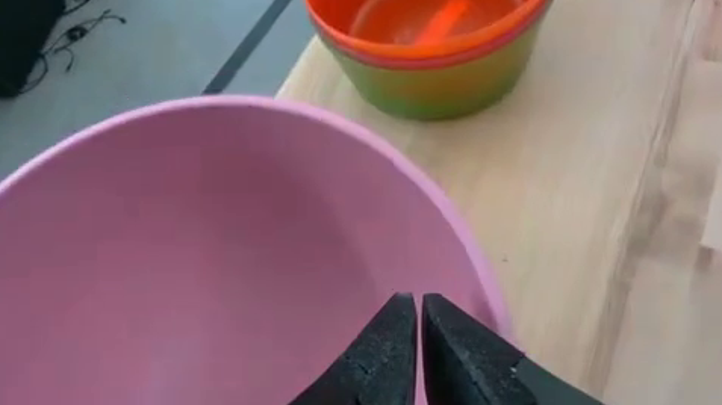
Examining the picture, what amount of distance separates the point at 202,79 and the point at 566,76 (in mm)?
1767

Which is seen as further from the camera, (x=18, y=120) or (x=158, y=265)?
(x=18, y=120)

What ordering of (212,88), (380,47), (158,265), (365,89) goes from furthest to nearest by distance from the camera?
(212,88)
(365,89)
(380,47)
(158,265)

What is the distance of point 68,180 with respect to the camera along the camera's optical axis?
6.01 inches

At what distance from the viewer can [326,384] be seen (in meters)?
0.065

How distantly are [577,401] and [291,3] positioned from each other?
6.752 feet

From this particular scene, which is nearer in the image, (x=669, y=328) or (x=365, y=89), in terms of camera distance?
(x=365, y=89)

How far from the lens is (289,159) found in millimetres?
153

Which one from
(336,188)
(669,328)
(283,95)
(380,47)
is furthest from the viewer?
(669,328)

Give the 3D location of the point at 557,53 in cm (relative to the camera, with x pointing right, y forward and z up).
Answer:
(10.3, 25.7, 7.8)

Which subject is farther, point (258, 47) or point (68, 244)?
point (258, 47)

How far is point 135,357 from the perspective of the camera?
0.568 ft

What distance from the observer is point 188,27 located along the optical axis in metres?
2.001

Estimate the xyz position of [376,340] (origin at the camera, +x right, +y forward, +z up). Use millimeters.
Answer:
(2, 79, -23)

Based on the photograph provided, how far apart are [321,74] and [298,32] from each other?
5.458 feet

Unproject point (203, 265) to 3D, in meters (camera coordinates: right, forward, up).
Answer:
(-0.058, 0.180, -0.023)

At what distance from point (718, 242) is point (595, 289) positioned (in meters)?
0.207

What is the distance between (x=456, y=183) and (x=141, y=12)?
7.449ft

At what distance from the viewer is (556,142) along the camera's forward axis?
0.231 meters

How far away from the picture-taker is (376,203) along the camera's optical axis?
145 mm

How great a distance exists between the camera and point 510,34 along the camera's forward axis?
20.3 centimetres

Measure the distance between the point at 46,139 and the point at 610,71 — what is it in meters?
2.081

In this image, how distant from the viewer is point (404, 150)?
24.8cm
